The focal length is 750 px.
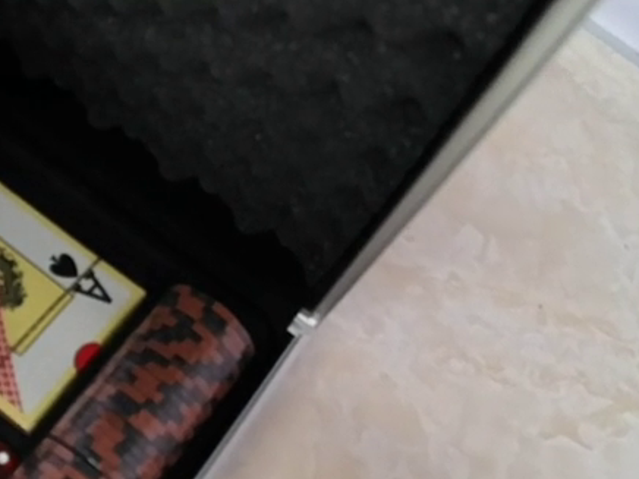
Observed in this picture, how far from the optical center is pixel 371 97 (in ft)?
0.544

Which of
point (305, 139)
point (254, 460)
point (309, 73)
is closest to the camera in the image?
point (309, 73)

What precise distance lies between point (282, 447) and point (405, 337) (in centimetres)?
7.4

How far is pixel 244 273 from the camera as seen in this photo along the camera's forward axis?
263mm

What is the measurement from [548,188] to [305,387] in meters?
0.179

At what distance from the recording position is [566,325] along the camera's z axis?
13.70 inches

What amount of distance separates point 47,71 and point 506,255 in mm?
224

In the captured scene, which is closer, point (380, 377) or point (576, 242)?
point (380, 377)

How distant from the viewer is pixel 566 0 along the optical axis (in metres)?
0.095

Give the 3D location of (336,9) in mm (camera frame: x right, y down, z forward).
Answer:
(4, -47, 150)

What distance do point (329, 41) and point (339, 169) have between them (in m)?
0.047

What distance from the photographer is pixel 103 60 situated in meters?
0.228

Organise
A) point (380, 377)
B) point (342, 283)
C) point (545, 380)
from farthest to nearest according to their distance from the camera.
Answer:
point (545, 380)
point (380, 377)
point (342, 283)

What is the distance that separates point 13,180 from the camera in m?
0.264

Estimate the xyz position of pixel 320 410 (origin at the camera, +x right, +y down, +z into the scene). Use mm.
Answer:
(0, 68, 291)

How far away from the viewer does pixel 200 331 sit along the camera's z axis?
244mm

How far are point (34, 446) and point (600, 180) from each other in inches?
12.53

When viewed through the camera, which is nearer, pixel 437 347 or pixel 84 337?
pixel 84 337

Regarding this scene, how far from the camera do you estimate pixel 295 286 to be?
264 millimetres

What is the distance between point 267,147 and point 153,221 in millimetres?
71

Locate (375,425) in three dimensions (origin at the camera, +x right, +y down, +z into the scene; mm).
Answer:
(23, 75, 296)

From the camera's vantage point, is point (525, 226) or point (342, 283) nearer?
point (342, 283)

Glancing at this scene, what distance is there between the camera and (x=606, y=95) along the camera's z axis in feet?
1.439
